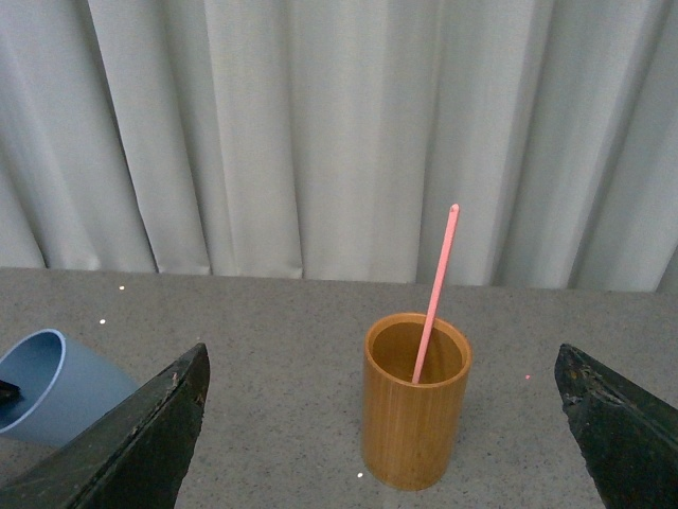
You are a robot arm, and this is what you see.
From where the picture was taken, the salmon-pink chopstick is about 34 cm away.
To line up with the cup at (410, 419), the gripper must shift right.
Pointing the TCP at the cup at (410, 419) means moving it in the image down.
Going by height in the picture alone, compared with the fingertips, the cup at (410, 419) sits lower.
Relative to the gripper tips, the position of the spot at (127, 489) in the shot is lower.
